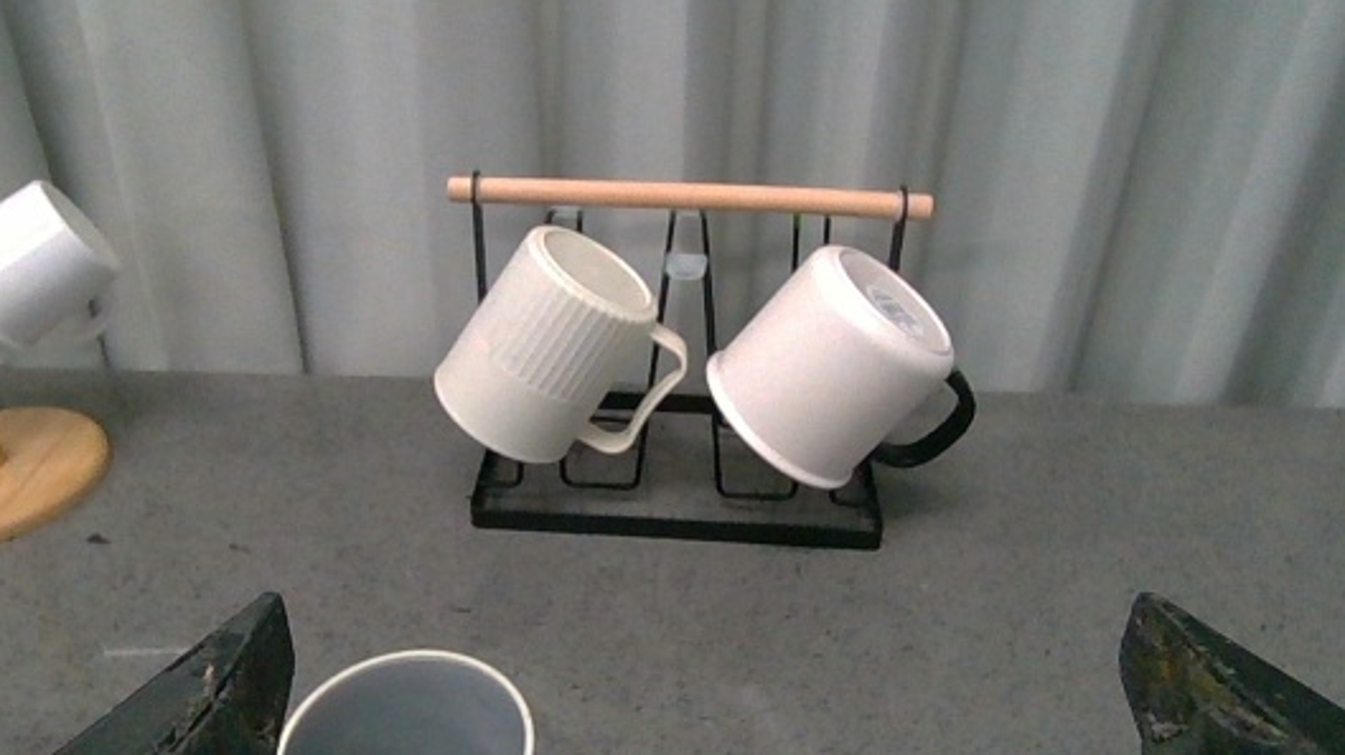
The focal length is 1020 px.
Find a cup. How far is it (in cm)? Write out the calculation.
Location: (560, 324)
Edges: (504, 455), (630, 267)
Size in the image = sqrt((630 - 504)^2 + (455 - 267)^2) = 226 px
Real size ≈ 11.6 cm
Depth = focal length * real size / size in the image = 1020 * 11.6 / 226 = 52.4 cm
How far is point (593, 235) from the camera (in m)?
0.579
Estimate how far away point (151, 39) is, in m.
0.576
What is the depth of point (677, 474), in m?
0.601
